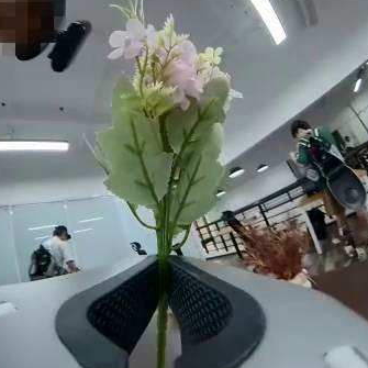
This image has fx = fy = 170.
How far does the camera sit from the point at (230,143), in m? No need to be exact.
Approx. 3.90 m.
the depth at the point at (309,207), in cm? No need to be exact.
Approx. 209 cm.
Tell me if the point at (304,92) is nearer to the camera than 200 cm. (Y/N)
N.
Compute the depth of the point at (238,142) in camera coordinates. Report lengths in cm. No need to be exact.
Approx. 377 cm.
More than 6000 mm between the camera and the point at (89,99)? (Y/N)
N.
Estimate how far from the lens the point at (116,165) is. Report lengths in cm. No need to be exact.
Approx. 10 cm.
